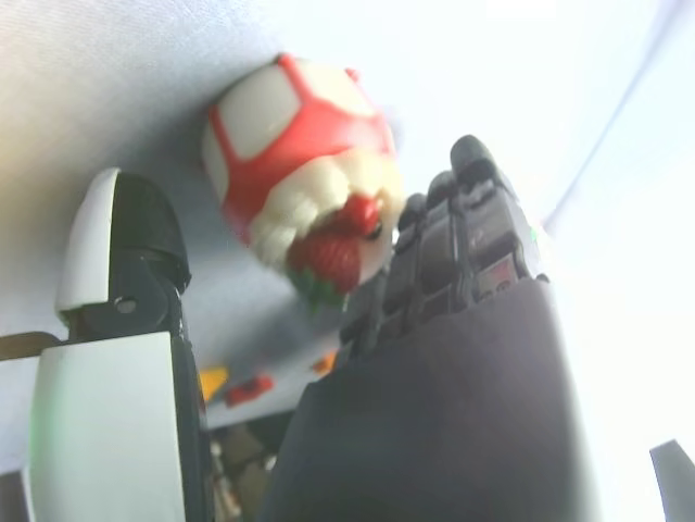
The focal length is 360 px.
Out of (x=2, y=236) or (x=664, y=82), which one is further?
(x=664, y=82)

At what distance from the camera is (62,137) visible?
101 mm

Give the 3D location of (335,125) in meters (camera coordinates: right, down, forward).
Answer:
(-0.011, -0.045, 0.106)

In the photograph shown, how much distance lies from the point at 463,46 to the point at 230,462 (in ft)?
9.361

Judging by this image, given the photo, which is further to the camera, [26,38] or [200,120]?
[200,120]

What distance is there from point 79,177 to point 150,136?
26mm

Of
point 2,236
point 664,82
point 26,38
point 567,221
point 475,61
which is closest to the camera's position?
point 26,38

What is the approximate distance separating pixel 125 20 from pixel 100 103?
2.5 cm

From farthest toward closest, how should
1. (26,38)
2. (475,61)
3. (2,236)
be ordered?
(475,61) > (2,236) > (26,38)

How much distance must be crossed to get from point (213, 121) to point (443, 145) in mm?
129

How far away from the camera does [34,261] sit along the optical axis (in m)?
0.130

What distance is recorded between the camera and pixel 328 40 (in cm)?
11.8

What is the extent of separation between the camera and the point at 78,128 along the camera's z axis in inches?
3.99

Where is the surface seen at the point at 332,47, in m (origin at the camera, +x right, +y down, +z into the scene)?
(-0.013, -0.078, 0.121)

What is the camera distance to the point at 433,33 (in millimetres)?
137

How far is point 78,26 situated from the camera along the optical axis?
0.270ft

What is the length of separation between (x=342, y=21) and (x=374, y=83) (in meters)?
0.030

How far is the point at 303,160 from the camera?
10.4 cm

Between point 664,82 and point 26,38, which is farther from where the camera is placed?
point 664,82

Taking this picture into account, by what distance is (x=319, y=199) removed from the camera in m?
0.103

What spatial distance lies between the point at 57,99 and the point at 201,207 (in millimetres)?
62

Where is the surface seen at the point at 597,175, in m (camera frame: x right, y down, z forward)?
(0.218, -0.098, 0.344)

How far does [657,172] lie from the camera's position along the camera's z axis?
0.944 feet
